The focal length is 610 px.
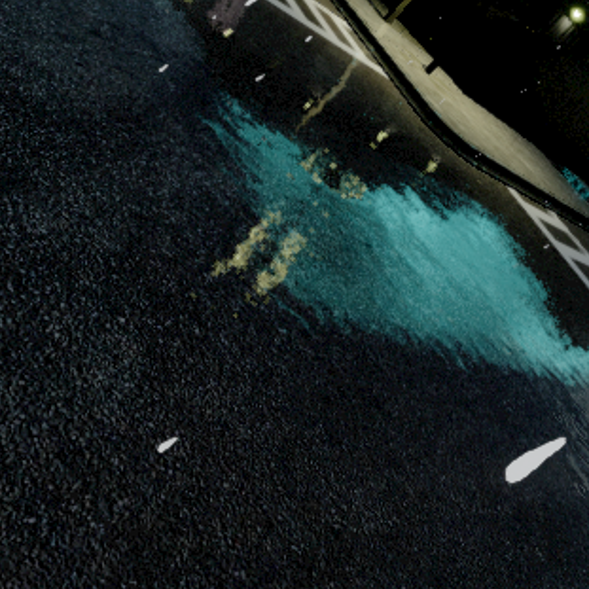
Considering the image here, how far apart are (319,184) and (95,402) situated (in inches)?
174

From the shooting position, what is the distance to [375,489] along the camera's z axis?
433 cm

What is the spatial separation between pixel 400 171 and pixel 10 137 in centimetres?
657

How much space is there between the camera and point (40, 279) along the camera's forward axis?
373 centimetres

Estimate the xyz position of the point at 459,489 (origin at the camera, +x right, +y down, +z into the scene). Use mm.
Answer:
(1327, 1506, 4925)

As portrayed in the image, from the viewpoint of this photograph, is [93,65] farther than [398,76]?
No

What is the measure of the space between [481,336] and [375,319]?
203 cm

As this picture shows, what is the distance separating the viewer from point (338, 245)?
21.1 feet

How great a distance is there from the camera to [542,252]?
12.3 metres

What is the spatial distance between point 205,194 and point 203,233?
58cm

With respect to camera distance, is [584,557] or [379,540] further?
[584,557]

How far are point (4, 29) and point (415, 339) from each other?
465 cm

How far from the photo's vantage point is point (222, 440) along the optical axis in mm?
3792

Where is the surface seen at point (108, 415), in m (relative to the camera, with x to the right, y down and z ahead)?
(-0.94, 0.60, 3.43)

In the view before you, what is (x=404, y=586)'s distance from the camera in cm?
393

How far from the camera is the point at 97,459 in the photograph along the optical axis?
3244 mm

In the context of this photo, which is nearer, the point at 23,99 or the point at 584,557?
the point at 23,99

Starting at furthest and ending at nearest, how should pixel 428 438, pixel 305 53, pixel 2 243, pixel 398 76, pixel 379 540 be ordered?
pixel 398 76 > pixel 305 53 > pixel 428 438 > pixel 379 540 > pixel 2 243

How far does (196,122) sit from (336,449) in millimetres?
3679

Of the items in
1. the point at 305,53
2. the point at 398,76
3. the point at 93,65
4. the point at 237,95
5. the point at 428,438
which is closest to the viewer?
the point at 428,438

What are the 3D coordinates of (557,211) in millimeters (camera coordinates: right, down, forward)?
(7734, -2465, 16795)

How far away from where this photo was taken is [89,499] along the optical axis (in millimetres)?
3097

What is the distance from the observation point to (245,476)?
372 centimetres
